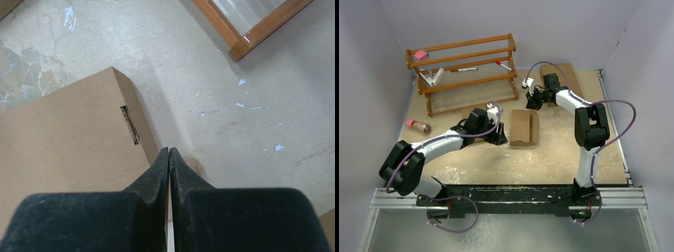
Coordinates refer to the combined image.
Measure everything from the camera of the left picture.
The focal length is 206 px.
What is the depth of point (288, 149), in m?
0.193
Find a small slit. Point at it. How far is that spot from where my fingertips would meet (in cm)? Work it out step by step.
Where the fingertips would meet: at (169, 150), depth ~ 15.0 cm
Small slit: at (131, 125), depth ~ 15.0 cm
Ahead = object depth - fingertip depth = 15.0 - 15.0 = 0.0 cm
Right of the fingertips ~ -2.8 cm
Down from the fingertips ~ -1.8 cm
Straight-line distance = sqrt(ahead**2 + right**2 + down**2) = sqrt(0.0**2 + (-2.8)**2 + (-1.8)**2) = 3.3 cm
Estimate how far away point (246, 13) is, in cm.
19.0
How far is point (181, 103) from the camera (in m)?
0.199
